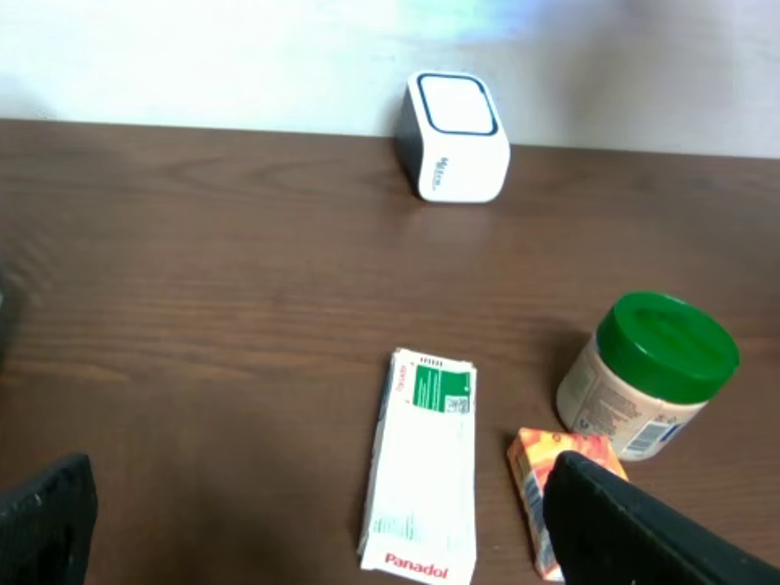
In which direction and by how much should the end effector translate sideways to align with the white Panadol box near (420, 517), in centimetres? It comes to 4.9 centimetres to the right.
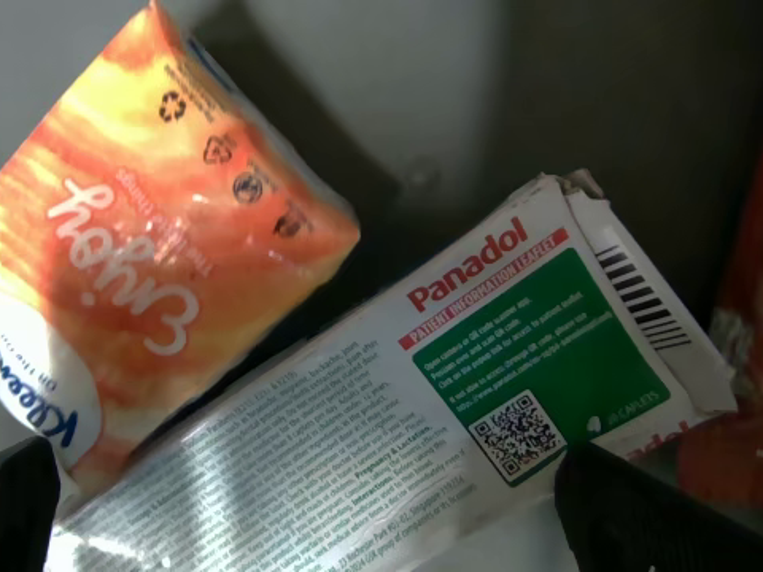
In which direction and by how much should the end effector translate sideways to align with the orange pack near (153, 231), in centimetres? It comes to 2.5 centimetres to the left.
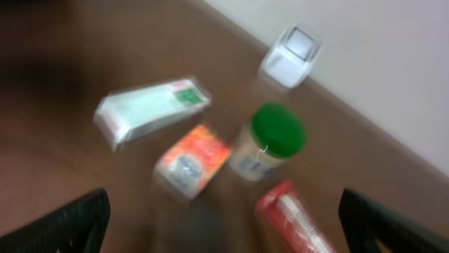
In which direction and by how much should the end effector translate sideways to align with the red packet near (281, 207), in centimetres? It comes to 7.0 centimetres to the right.
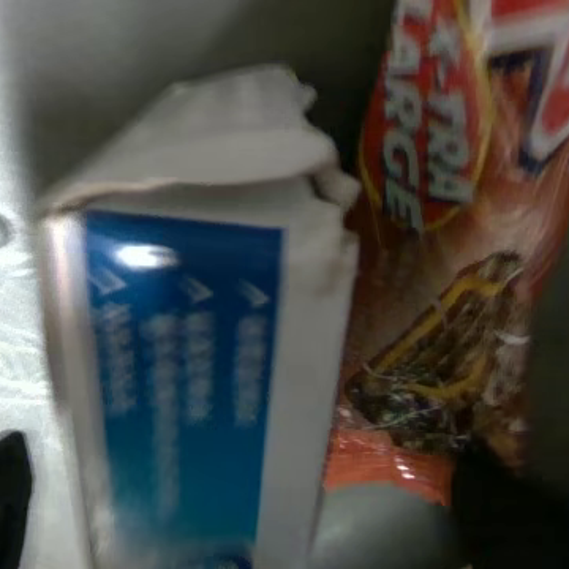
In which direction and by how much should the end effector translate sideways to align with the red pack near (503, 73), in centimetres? It comes to 3.2 centimetres to the right.
